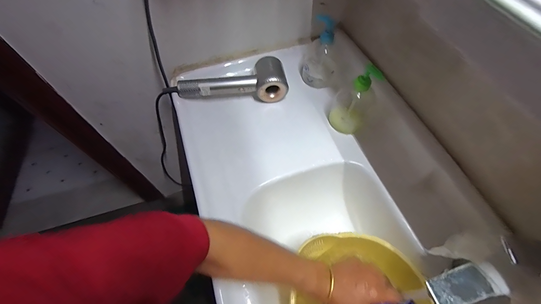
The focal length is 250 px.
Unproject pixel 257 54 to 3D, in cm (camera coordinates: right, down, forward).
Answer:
(-3.4, -25.5, 65.0)

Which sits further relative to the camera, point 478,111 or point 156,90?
point 156,90

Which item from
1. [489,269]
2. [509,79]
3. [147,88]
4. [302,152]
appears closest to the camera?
[489,269]

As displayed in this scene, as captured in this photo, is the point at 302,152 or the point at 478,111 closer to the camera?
the point at 478,111

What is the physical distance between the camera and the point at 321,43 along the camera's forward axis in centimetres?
57.7

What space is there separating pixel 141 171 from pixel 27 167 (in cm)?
86.8

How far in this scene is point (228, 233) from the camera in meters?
0.32

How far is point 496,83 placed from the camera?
43.6 cm

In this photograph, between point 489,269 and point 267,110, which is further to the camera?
point 267,110

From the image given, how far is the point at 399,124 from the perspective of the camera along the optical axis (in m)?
0.52

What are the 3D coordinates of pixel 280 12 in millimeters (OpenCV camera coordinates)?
(23, -327, 585)

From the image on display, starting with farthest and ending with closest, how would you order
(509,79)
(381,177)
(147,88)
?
(147,88)
(381,177)
(509,79)

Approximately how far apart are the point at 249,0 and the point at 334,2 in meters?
0.23

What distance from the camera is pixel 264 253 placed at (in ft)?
1.10

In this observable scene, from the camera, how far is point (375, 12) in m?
0.57

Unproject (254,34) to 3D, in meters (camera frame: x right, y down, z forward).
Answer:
(-0.039, -0.295, 0.622)

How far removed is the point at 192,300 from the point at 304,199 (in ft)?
1.20

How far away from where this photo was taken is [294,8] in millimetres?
587

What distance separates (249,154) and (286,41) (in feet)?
1.04

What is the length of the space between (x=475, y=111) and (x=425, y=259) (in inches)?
11.24

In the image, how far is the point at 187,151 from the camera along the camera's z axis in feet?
1.71

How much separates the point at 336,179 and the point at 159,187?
0.79 m

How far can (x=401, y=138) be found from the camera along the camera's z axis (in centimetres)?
52.2
